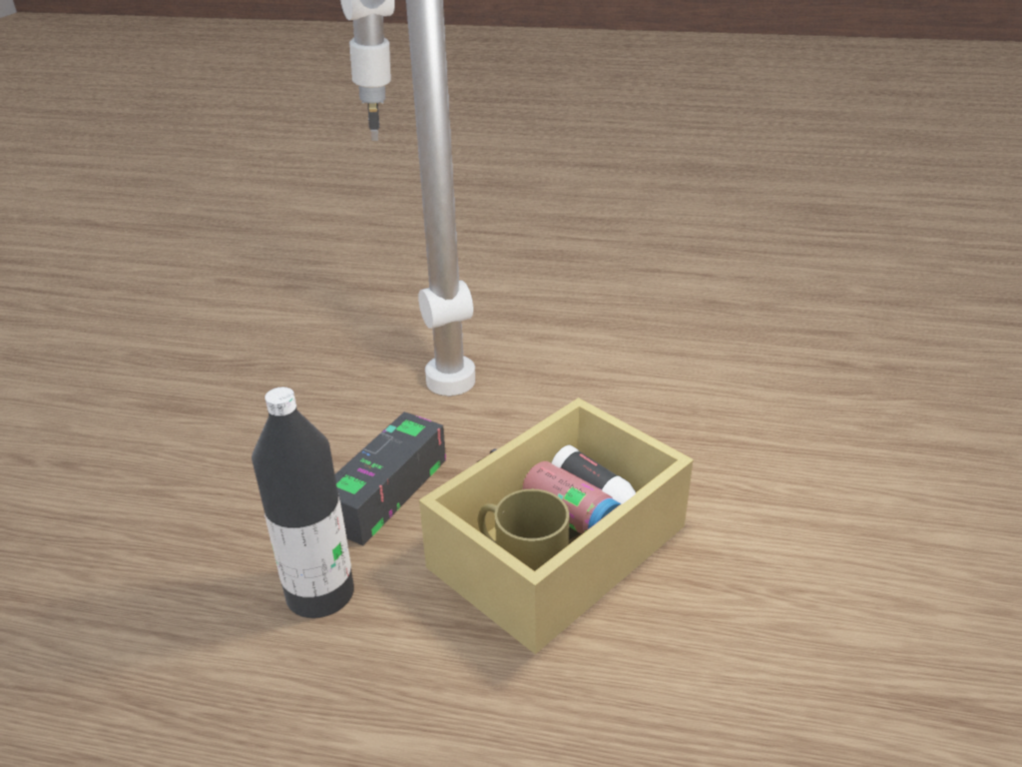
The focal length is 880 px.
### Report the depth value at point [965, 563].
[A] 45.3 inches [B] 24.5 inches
A

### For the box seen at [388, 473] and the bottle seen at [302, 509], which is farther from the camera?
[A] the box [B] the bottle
A

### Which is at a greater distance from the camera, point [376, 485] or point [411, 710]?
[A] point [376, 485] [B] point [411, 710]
A

